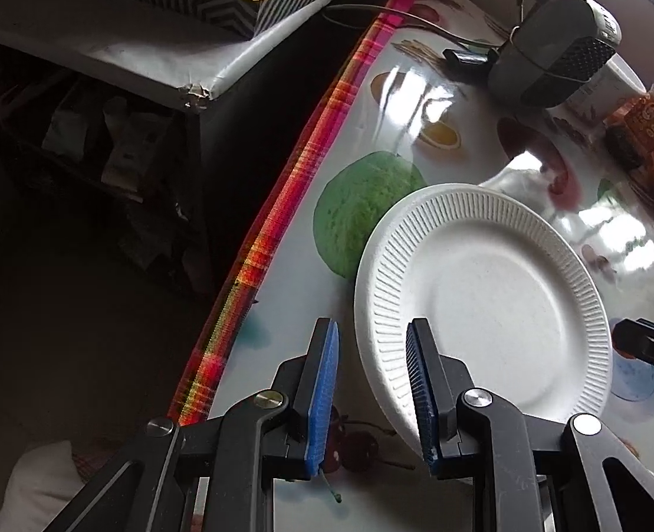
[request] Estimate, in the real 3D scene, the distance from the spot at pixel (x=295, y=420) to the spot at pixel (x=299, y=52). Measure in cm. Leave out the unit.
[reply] 41.2
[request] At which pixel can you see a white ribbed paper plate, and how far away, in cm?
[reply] (x=489, y=308), 18.4 centimetres
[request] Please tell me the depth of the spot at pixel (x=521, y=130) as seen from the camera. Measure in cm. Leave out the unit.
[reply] 27.4
